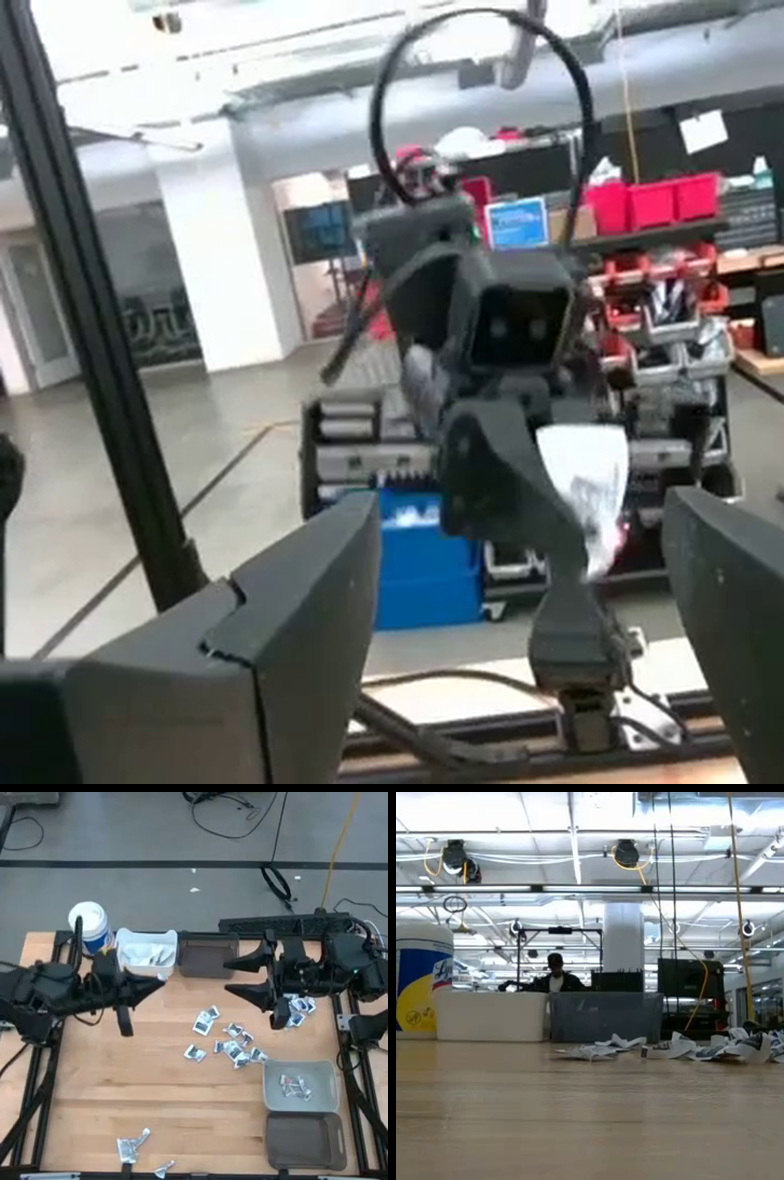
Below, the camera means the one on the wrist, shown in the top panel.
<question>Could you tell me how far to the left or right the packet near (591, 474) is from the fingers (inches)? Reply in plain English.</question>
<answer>Relative to the jaws, the side-to-side position of the packet near (591, 474) is 1.5 in to the right.</answer>
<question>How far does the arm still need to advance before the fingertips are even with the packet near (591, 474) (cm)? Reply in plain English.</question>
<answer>Projected onto the approach axis, the distance from the fingertips to the packet near (591, 474) comes to 12.1 cm.</answer>
